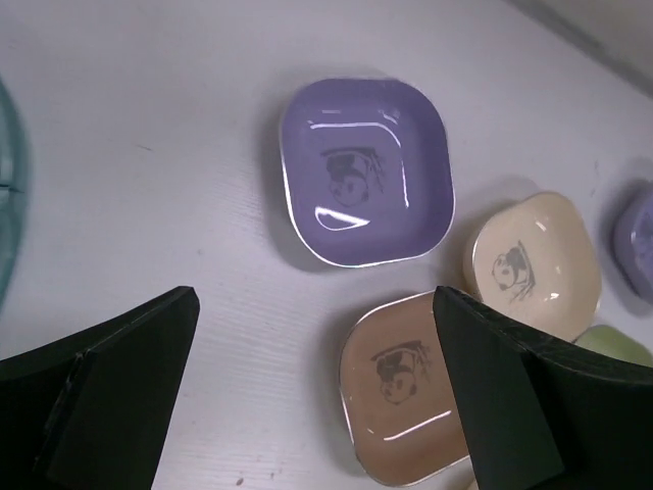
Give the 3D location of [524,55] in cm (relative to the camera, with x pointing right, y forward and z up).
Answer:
(20.4, 41.1, 20.3)

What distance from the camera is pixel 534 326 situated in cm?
40.0

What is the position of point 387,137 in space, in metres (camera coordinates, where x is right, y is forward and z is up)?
(0.050, 0.342, 0.097)

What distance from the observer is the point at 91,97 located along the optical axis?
267 mm

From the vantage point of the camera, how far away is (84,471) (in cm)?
8.3

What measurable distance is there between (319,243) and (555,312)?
265mm

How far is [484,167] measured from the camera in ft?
1.263

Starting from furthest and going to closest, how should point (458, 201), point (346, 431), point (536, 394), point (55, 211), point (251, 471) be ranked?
point (458, 201) → point (346, 431) → point (251, 471) → point (55, 211) → point (536, 394)

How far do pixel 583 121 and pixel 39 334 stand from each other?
0.540 m

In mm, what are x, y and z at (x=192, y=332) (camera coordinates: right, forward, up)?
(-50, 146, -30)

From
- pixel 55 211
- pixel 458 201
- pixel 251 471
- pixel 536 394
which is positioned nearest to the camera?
pixel 536 394

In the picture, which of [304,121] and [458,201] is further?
[458,201]

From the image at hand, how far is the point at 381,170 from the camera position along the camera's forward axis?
13.52 inches

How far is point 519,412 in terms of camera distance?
85 mm

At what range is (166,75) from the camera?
0.285 m

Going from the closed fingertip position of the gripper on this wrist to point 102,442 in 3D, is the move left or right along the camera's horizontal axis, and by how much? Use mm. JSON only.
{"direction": "left", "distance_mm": 45}

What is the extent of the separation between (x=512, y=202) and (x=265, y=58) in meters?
0.269

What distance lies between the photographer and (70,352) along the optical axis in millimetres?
85

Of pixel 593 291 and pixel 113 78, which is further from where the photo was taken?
pixel 593 291

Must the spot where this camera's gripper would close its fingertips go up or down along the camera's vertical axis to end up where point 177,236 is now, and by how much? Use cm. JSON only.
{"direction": "up", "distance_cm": 2.7}

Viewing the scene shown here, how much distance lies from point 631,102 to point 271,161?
448 mm

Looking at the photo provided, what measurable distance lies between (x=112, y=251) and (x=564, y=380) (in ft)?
0.901

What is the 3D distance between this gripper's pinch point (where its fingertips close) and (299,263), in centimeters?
16.6

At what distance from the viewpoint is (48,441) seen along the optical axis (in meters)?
0.072

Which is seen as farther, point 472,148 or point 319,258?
point 472,148

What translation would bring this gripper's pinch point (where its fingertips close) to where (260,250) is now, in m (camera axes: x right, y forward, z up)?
(-0.046, 0.155, 0.016)

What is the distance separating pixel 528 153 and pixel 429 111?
145 millimetres
